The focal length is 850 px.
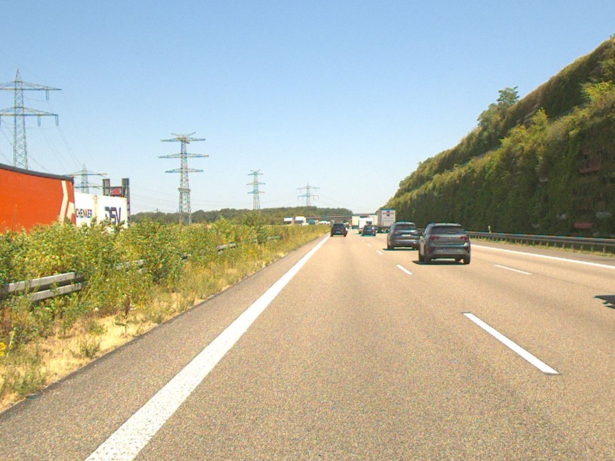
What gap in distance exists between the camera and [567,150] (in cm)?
6284

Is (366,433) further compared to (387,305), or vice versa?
(387,305)

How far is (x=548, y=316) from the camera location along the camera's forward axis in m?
13.9

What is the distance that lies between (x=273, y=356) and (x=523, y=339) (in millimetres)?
3516

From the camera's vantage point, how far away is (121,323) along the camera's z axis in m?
12.8

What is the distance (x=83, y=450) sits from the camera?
19.1 feet

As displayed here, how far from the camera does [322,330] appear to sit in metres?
12.2

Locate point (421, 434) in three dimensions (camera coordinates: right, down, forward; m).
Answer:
(0.84, 1.43, 6.21)

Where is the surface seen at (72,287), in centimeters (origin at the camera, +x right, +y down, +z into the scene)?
(-377, 87, 1391)

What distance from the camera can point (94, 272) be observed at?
45.4 feet

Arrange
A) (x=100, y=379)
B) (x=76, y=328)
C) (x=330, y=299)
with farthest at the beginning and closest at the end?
(x=330, y=299)
(x=76, y=328)
(x=100, y=379)

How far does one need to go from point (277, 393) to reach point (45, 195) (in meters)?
30.3

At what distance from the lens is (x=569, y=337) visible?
1133 cm

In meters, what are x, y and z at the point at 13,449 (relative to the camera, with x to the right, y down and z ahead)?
(-1.99, 1.42, 5.92)

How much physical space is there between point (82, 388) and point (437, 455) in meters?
3.85

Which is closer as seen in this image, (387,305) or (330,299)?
(387,305)

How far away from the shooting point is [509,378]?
27.7ft

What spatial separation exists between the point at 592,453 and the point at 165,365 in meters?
5.03

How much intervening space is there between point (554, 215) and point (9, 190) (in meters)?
43.6

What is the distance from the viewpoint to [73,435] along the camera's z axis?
628 cm

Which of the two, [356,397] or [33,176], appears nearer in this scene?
[356,397]

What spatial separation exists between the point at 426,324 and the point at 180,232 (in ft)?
42.4

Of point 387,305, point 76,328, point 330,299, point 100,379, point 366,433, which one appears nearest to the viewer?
point 366,433
